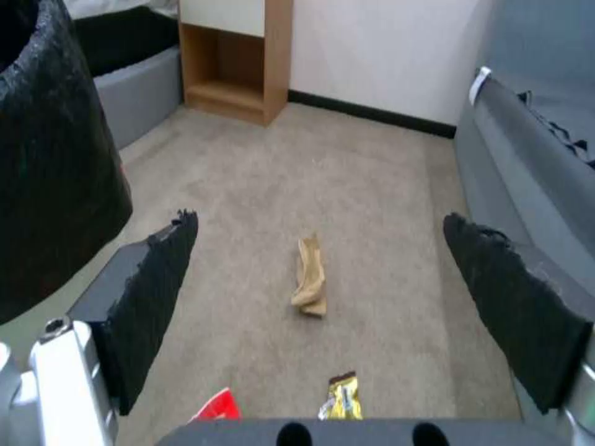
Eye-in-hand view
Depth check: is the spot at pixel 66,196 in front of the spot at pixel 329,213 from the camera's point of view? Yes
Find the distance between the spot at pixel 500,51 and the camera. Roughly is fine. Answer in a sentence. The camera is separated from the spot at pixel 500,51 by 1.11 m.
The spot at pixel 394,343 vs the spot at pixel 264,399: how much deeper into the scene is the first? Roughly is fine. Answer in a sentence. Depth-wise, the spot at pixel 394,343 exceeds the spot at pixel 264,399 by 0.10 m.
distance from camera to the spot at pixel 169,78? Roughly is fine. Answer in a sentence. The depth at the spot at pixel 169,78 is 1.26 m.
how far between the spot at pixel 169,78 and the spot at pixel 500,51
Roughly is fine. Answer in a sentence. Going straight from the spot at pixel 169,78 to the spot at pixel 500,51 covers 1.30 m.
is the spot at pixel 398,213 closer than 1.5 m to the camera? Yes
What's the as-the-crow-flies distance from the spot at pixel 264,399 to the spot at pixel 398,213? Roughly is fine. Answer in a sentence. A straight line from the spot at pixel 264,399 to the spot at pixel 398,213 would be 0.62 m long.
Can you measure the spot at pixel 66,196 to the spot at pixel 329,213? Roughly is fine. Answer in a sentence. The distance from the spot at pixel 66,196 to the spot at pixel 329,213 is 0.71 m.
